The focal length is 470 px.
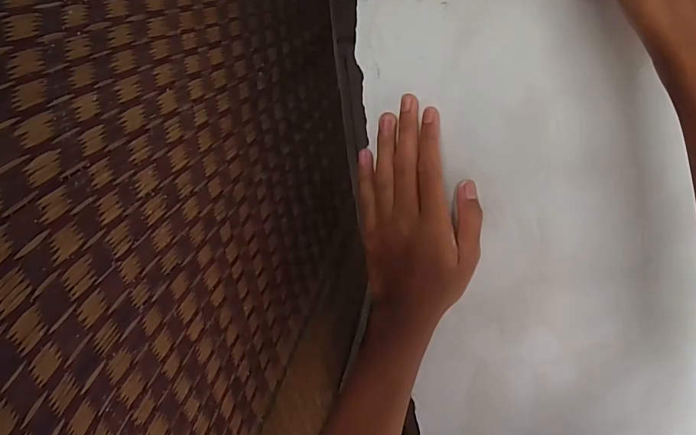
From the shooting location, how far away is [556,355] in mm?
393

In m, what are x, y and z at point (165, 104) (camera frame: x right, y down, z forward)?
(-0.114, -0.070, 0.268)

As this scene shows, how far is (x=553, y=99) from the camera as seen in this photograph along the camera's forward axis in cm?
31.9

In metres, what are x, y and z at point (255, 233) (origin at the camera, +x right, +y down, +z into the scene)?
(-0.076, 0.011, 0.379)

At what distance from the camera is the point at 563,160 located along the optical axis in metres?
0.332

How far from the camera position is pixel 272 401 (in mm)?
370

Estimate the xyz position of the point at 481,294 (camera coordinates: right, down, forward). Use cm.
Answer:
(11.7, 6.7, 39.6)

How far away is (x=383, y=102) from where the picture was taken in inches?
14.11

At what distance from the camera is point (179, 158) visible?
11.11 inches

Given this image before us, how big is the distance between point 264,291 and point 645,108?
1.099ft

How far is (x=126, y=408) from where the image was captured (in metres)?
0.204

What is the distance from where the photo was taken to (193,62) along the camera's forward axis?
0.296 metres

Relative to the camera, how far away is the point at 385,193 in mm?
365
